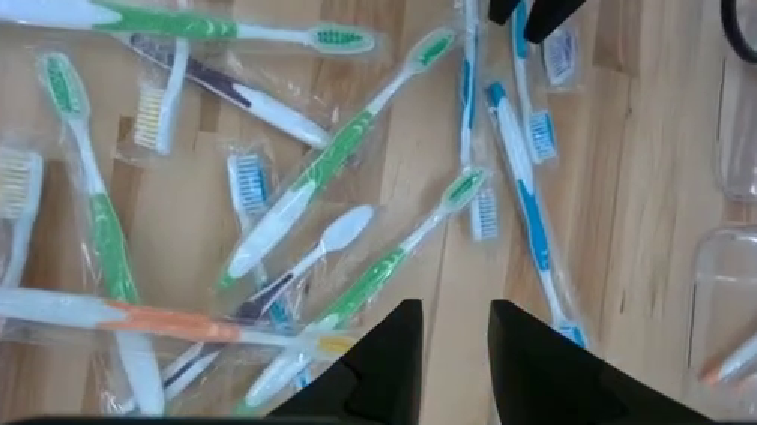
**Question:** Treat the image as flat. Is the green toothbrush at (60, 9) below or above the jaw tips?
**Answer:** The green toothbrush at (60, 9) appears above the jaw tips in the image.

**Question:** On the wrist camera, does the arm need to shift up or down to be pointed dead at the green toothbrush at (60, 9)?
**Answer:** Direction: up.

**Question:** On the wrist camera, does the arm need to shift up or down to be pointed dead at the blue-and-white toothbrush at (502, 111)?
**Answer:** Direction: up.

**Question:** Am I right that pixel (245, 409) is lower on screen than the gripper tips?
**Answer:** Yes.

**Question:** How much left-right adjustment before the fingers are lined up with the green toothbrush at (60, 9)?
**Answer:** Looks like 161 millimeters to the left.

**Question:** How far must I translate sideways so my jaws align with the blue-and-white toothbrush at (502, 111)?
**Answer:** About 45 millimeters to the right, I think.

